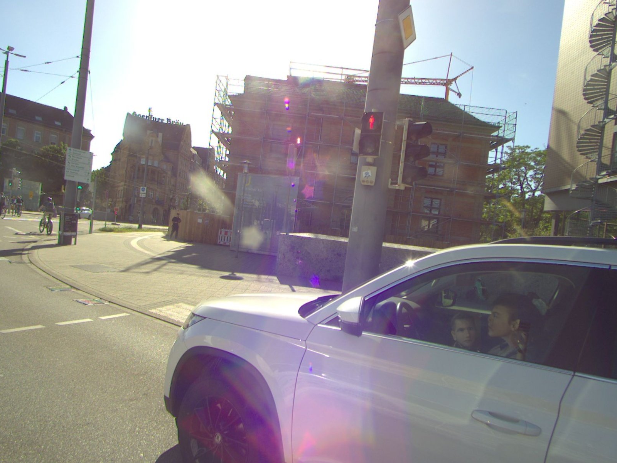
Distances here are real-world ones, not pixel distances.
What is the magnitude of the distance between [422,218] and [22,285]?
26.7 metres

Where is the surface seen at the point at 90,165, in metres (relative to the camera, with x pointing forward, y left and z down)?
(15.57, 9.02, -2.62)

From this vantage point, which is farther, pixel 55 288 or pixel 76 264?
pixel 76 264

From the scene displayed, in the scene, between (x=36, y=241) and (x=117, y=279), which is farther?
(x=36, y=241)

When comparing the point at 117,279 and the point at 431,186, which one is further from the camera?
the point at 431,186

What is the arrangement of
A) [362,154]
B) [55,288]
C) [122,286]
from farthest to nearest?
[122,286]
[55,288]
[362,154]

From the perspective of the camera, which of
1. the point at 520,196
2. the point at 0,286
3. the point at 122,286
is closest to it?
the point at 0,286

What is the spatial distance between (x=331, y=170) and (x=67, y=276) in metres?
21.9

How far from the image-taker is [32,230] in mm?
20672

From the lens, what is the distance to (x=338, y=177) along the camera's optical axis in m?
28.4

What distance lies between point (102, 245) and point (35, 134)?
70039 mm

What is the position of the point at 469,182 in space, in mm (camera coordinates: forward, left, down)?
(29570, -12287, -3562)

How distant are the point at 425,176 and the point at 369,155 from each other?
780 mm

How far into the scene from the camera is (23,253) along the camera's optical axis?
11.9 meters

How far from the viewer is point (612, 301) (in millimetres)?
1523

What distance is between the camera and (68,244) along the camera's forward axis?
1510 cm

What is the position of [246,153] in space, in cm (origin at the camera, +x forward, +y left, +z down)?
(2960, 482, -581)

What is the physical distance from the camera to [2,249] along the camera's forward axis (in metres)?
12.1

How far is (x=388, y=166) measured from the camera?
5.04 metres

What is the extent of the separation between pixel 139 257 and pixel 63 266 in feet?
10.9

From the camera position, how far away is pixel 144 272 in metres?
10.7

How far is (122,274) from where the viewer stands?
1011 centimetres

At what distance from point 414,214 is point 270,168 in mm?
11201
